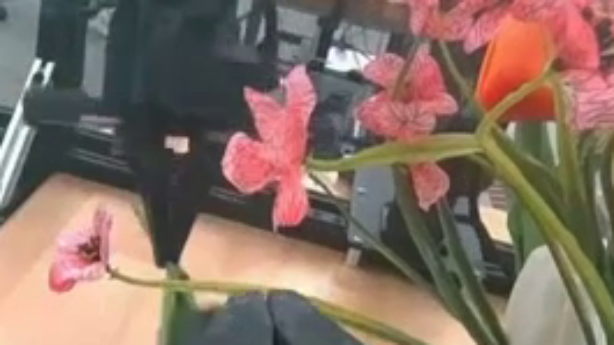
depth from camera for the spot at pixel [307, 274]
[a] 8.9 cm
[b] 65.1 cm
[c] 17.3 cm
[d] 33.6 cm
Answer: b
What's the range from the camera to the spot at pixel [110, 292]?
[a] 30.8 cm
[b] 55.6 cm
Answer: b
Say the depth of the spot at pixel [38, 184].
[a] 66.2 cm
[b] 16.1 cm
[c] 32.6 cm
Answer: a
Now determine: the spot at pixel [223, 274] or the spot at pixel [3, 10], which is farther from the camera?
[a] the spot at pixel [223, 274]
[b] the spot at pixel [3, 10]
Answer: b
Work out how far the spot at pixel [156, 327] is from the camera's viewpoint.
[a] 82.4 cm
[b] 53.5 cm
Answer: b
